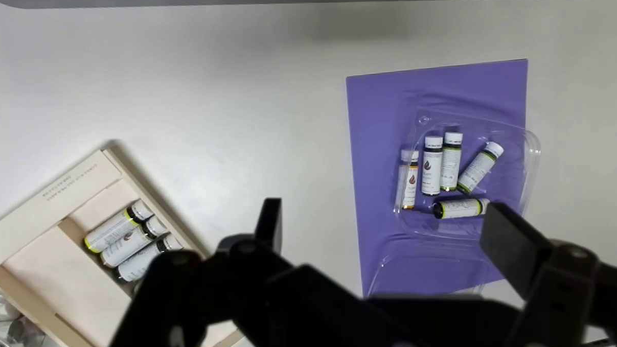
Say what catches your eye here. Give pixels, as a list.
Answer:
- clear plastic clamshell (530, 164)

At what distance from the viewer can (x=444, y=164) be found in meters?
0.497

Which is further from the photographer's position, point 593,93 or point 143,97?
point 593,93

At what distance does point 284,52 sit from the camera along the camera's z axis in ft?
1.432

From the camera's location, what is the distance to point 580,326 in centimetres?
7.8

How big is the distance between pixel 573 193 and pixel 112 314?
0.673 metres

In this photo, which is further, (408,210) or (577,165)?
(577,165)

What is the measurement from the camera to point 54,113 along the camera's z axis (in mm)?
399

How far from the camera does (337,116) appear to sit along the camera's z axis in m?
0.467

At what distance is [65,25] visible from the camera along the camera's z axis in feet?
1.259

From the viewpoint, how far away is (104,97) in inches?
15.97

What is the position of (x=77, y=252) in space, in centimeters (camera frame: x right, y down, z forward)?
(-26.6, 9.1, 43.7)

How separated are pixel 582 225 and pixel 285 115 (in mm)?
510

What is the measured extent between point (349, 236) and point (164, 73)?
30.5 cm

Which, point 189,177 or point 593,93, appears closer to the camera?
point 189,177

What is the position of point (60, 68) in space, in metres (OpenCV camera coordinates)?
(-0.257, -0.108, 0.391)

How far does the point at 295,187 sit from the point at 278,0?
0.220 meters

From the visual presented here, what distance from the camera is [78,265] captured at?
1.445 ft
